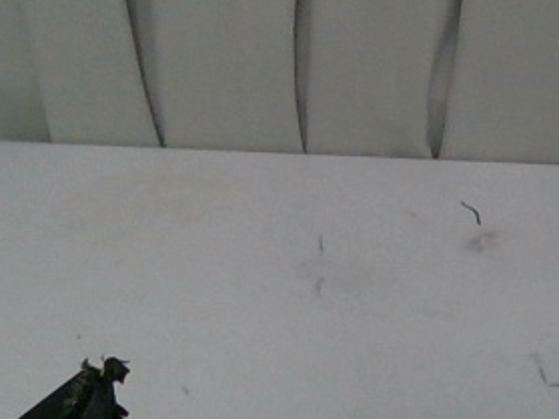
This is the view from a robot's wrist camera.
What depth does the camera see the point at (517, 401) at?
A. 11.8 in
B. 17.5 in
B. 17.5 in
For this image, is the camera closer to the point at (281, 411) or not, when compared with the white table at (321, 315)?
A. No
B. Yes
B. Yes
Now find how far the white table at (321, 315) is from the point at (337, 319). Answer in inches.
0.4 in
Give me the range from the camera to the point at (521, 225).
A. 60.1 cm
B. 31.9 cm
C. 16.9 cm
A. 60.1 cm
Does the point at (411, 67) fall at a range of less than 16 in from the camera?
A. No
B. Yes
A. No
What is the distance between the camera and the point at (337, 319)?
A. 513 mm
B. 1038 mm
A. 513 mm
